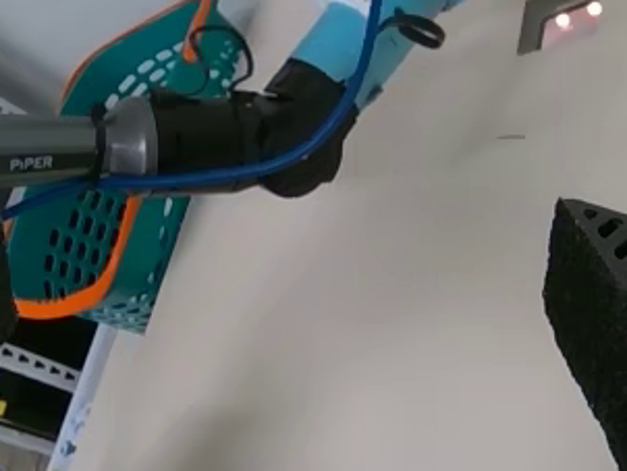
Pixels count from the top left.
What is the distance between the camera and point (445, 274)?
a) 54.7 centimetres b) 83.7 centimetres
a
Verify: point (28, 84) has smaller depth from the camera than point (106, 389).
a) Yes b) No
b
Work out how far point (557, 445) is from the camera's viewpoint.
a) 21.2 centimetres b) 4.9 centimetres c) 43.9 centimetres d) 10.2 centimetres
c
